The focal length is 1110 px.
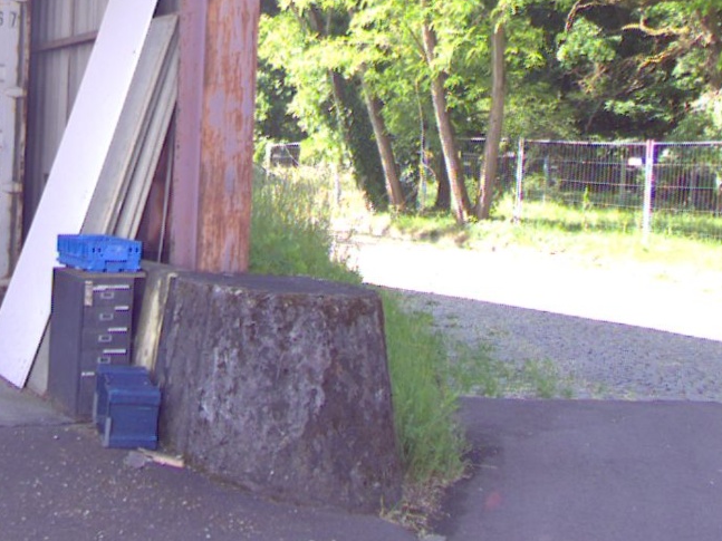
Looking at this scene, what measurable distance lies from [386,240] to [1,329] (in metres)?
15.9

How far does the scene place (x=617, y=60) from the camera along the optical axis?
4585cm

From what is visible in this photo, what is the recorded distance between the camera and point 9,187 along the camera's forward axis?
7996 mm

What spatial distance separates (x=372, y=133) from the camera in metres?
27.1

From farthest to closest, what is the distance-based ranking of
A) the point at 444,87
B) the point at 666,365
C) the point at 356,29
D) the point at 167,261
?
the point at 444,87
the point at 356,29
the point at 666,365
the point at 167,261

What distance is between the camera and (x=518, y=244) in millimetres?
21954

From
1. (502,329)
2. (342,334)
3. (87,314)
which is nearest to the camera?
(87,314)

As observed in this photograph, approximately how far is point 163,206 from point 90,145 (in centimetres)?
54

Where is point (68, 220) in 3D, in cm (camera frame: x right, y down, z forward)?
(-162, -25, 604)

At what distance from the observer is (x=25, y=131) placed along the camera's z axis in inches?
347

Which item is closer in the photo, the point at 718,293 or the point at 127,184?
the point at 127,184

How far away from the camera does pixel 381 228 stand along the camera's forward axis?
26.1 metres

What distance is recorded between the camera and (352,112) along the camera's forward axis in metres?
27.0

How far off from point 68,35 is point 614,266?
12.6m

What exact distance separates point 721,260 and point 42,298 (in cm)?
1354

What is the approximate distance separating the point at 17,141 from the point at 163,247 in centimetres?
337

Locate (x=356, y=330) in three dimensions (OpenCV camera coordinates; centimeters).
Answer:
(-6, 39, 780)

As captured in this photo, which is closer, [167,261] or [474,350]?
[167,261]

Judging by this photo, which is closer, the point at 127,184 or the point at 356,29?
the point at 127,184

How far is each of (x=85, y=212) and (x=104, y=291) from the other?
0.81m

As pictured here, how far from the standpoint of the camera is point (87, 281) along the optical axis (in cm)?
520

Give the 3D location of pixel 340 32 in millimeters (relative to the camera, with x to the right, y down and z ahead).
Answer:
(-423, -4916, 24188)

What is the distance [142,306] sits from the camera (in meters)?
5.52
